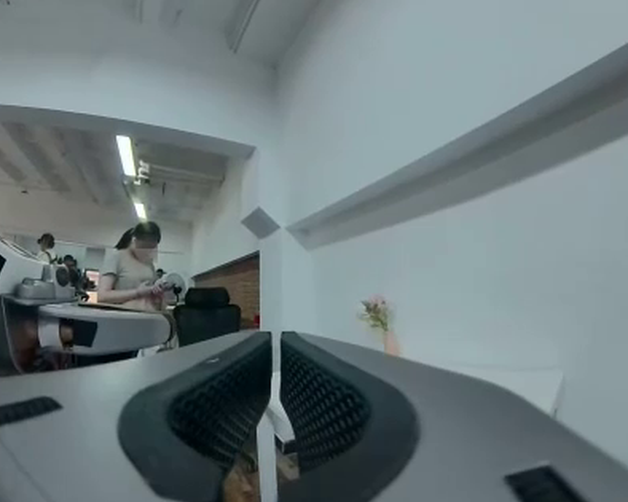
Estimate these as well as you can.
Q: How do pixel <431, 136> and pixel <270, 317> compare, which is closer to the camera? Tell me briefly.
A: It's pixel <431, 136>.
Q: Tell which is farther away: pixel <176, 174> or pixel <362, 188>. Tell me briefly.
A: pixel <176, 174>
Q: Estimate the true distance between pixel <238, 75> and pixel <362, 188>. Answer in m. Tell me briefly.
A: About 1.69 m.
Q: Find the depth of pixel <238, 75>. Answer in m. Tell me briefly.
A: It's roughly 1.71 m from the lens.
